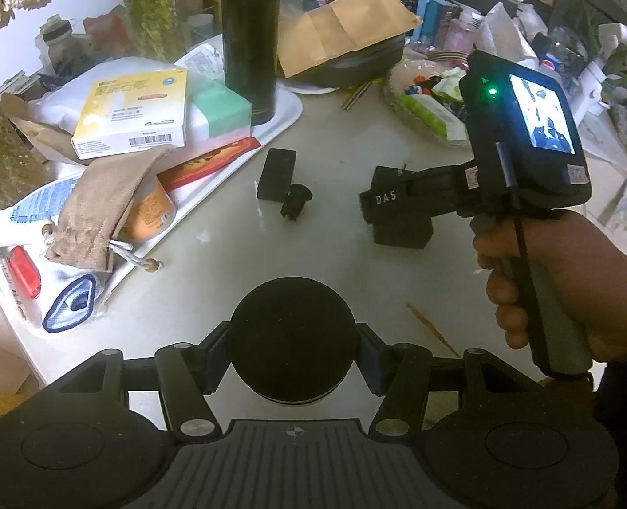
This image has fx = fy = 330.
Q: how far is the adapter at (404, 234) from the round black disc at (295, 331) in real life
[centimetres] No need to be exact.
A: Around 20 centimetres
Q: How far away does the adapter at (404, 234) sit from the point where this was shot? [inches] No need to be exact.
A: Around 12 inches
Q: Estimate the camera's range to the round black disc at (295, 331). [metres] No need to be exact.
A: Around 0.13 metres
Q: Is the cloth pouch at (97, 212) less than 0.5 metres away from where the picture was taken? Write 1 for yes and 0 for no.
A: 1
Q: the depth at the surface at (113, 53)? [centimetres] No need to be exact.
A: Around 49 centimetres
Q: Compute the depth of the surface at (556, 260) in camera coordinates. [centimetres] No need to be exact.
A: Around 14 centimetres
